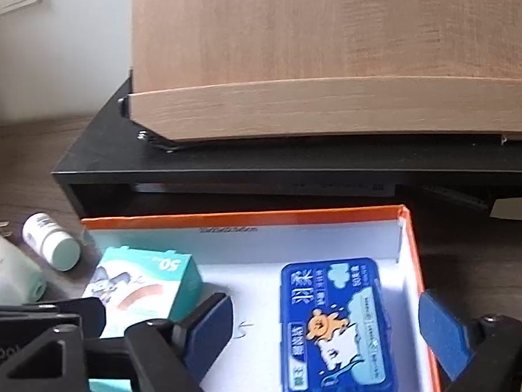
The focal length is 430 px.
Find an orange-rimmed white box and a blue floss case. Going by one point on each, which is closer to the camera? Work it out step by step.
Orange-rimmed white box: pixel (241, 251), depth ≈ 28.5 cm
Blue floss case: pixel (337, 360), depth ≈ 20.8 cm
Depths: 20.8 < 28.5
Answer: blue floss case
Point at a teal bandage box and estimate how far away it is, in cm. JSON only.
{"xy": [139, 285], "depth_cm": 25.0}
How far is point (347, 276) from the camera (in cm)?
24.6
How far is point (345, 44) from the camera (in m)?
0.265
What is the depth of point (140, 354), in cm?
7.6
